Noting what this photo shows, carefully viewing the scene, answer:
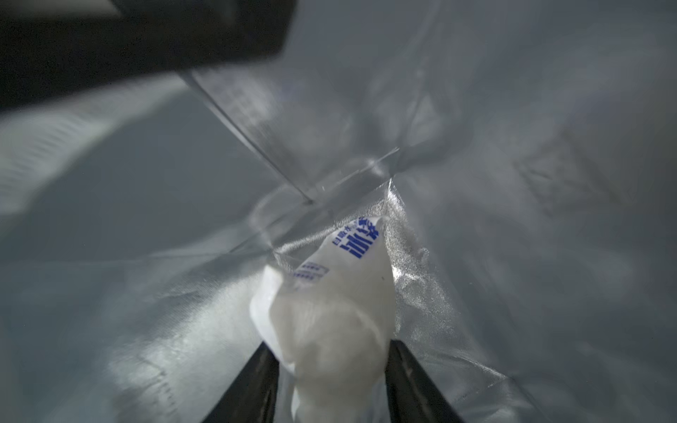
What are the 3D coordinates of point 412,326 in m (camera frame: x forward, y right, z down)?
(0.240, 0.082, 0.106)

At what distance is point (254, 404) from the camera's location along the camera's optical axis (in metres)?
0.067

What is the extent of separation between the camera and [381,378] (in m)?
0.082

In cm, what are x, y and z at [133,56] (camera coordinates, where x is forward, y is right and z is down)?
(4.5, -3.8, -2.8)

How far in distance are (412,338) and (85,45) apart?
0.274 m

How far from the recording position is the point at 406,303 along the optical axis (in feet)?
0.800

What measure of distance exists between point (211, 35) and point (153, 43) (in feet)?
0.037

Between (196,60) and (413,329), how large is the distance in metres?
0.259

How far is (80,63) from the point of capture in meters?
0.042

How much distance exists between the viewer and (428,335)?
24.1 cm

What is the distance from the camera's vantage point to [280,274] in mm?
83

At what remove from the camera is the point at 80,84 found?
0.043m

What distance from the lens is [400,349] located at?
0.085 m

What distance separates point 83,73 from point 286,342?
7.3 cm

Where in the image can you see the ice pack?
[329, 312]
